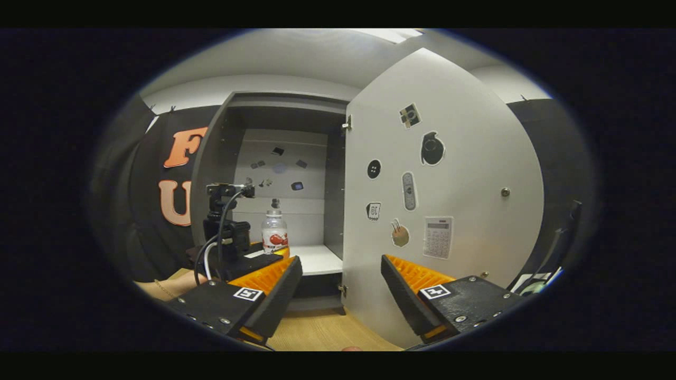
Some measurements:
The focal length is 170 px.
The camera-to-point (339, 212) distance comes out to 50.3 cm.
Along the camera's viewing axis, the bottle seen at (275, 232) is 37.7 cm out.
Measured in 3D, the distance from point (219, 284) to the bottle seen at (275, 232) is 32.4 cm.
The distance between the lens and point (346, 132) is 46.8 cm.
